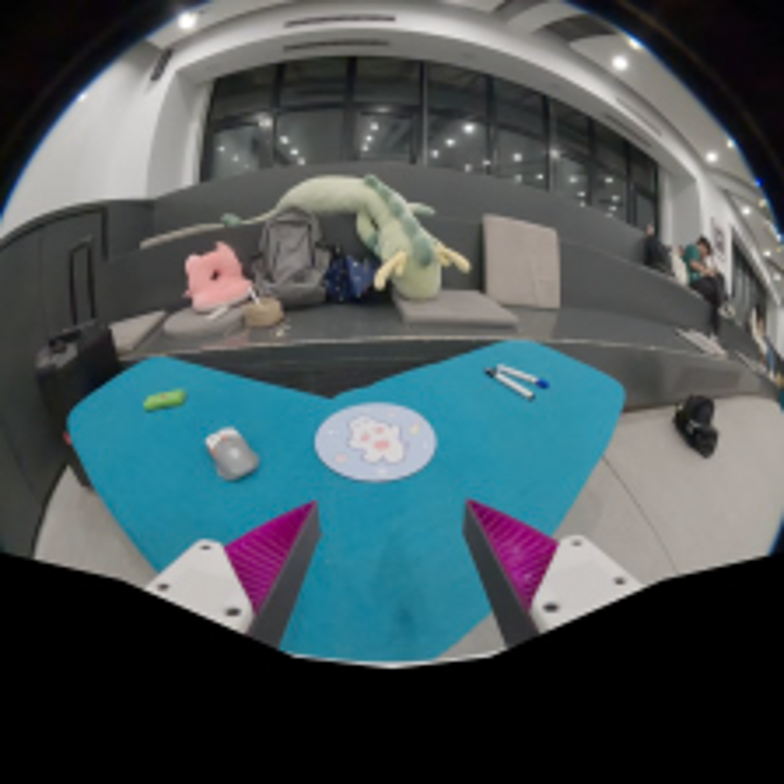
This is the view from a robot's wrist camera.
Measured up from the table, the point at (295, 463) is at 0.0 centimetres.
